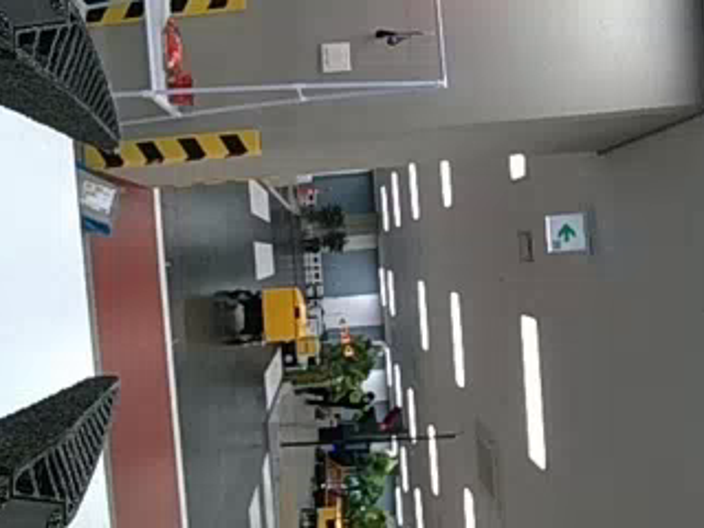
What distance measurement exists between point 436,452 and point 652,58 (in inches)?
288.02

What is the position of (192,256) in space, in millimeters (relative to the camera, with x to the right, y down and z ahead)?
(-1281, -62, 3709)

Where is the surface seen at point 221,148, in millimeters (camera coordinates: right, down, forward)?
(-581, -511, 2055)

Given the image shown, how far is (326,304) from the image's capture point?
10.470 meters

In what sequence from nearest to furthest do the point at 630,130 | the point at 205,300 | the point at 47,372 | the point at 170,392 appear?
the point at 47,372, the point at 630,130, the point at 170,392, the point at 205,300

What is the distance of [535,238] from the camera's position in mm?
3916

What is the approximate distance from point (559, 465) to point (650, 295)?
1846 mm

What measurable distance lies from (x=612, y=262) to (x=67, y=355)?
3.030 m

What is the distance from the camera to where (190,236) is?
370.9 cm

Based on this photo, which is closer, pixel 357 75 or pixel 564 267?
pixel 357 75

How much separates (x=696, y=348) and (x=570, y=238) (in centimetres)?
93.4

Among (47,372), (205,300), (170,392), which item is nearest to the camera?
(47,372)

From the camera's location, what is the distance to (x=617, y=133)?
8.014 feet

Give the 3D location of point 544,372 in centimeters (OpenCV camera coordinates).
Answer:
(152.8, 87.4, 397.6)

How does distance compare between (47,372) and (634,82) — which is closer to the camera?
(47,372)

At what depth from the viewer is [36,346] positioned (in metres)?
0.420

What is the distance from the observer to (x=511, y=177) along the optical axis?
4310mm

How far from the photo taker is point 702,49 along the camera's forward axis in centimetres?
208.9

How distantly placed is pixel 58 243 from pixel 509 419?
502.6 centimetres

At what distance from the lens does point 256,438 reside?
5648 mm

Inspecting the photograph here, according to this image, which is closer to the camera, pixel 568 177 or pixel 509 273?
pixel 568 177

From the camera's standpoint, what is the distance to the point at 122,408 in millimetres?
2280

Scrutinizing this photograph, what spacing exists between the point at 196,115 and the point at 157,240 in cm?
123.6
